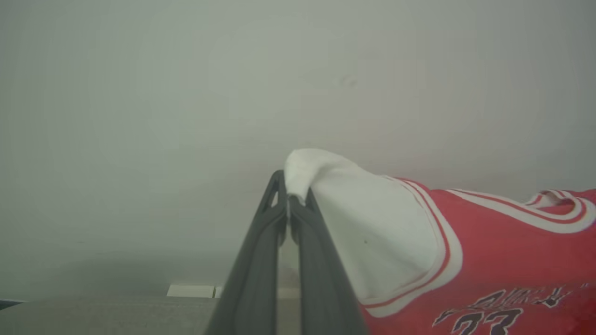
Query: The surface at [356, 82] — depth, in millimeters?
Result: 267 mm
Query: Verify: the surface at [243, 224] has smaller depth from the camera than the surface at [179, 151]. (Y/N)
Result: N
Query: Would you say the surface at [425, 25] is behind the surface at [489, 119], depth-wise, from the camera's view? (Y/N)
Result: N
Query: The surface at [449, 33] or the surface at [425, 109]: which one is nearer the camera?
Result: The surface at [449, 33]
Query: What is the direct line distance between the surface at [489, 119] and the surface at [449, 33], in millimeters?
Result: 129 mm
